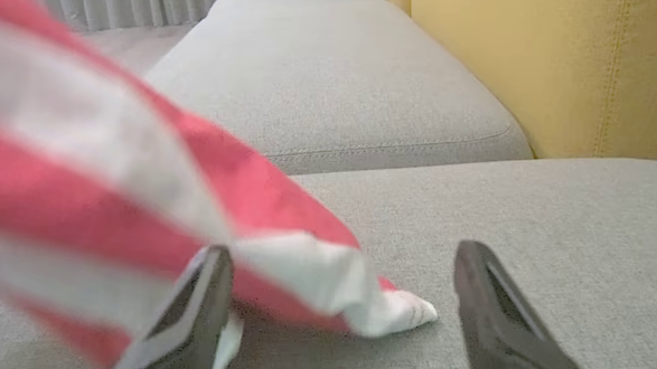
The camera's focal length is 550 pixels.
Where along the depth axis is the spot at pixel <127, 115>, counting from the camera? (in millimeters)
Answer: ~189 mm
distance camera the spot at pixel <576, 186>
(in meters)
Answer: ~0.410 m
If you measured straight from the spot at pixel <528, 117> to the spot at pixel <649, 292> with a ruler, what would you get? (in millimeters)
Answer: ~434 mm
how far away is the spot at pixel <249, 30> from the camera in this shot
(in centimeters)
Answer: ~108.3 cm
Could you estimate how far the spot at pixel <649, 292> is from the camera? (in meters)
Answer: ~0.282 m
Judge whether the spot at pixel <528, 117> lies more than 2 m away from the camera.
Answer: Nope
